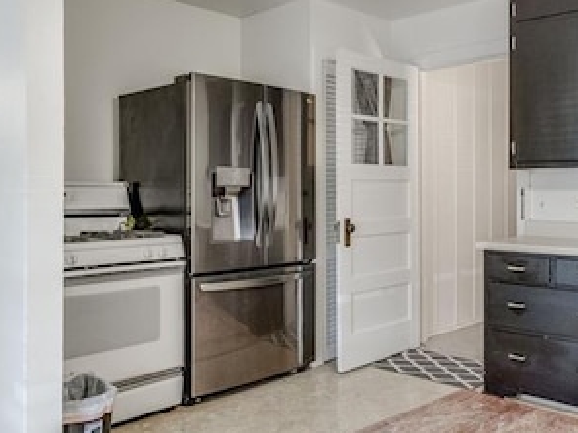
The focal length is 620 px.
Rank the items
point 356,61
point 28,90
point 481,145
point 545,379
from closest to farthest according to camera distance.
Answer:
point 28,90 < point 545,379 < point 356,61 < point 481,145

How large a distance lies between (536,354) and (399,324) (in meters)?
1.36

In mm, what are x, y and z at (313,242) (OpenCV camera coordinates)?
(177, 170, 4163)

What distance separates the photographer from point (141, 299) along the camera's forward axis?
3.41 meters

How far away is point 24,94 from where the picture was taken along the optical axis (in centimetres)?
220

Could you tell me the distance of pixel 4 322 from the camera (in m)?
2.36

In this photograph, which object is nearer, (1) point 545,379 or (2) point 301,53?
(1) point 545,379

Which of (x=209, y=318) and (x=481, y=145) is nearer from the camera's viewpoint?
(x=209, y=318)

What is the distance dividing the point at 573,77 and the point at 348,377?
227cm

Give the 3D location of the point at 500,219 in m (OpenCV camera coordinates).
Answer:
(1.94, 0.03, 5.49)

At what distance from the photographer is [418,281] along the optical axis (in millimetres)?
4615

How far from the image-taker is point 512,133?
3491mm

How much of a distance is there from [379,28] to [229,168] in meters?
1.80

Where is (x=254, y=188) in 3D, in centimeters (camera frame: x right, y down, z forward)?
(-19, -17, 380)

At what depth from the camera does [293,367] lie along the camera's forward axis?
13.4ft

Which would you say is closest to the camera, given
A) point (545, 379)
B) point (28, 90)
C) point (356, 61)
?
point (28, 90)

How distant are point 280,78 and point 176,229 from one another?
4.63 ft

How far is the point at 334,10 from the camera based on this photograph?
14.1 ft

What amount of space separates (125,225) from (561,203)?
265 centimetres

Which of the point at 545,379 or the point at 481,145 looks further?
the point at 481,145

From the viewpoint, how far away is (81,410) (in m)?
2.53

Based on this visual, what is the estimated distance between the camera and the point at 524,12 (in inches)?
134

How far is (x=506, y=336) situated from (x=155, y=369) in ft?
6.24
